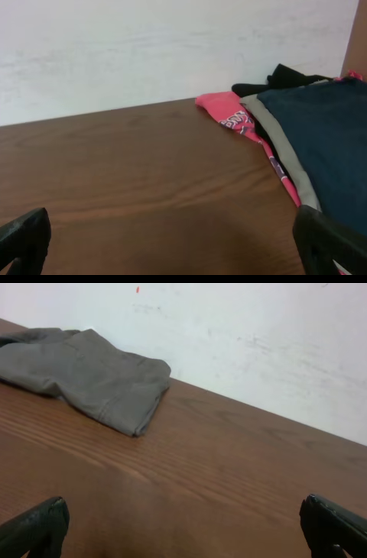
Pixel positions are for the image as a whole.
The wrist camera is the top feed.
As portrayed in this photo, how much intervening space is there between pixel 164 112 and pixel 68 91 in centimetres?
22.8

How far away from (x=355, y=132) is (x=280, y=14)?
13.60 inches

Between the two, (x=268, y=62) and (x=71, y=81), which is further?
(x=268, y=62)

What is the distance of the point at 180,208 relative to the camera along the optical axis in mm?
322

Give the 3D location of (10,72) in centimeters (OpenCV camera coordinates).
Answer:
(-37.6, -14.0, 51.3)

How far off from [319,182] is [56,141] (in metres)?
0.460

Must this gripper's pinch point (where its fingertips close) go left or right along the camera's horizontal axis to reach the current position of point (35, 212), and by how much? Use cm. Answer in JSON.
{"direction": "left", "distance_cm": 4.7}

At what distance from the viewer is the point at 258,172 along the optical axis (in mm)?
371

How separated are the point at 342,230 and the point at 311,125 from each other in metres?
0.326

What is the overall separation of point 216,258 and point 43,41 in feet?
1.702

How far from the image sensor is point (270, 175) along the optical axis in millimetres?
366

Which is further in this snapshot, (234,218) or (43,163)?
(43,163)

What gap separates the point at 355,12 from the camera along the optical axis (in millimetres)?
597

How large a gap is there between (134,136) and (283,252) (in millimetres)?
323

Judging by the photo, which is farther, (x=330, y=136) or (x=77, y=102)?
(x=77, y=102)

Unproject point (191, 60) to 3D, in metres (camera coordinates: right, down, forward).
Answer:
(0.018, -0.179, 0.575)

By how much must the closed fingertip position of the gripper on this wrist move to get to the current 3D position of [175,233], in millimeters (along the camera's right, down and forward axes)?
(-4, 77, 194)

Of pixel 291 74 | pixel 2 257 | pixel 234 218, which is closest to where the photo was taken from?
pixel 2 257

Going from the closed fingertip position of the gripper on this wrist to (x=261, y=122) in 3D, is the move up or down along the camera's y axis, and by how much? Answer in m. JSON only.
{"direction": "up", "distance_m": 0.059}

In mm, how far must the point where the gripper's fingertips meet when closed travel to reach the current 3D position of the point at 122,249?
211

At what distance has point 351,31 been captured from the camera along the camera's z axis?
618mm

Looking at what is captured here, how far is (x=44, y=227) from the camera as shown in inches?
3.56

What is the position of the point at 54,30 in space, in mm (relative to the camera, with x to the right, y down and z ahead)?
(-265, -221, 491)

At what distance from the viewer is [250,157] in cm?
40.3

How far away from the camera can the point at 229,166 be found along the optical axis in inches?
15.33

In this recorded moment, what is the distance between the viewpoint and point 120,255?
268 mm

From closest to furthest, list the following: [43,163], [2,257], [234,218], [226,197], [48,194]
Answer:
[2,257], [234,218], [226,197], [48,194], [43,163]
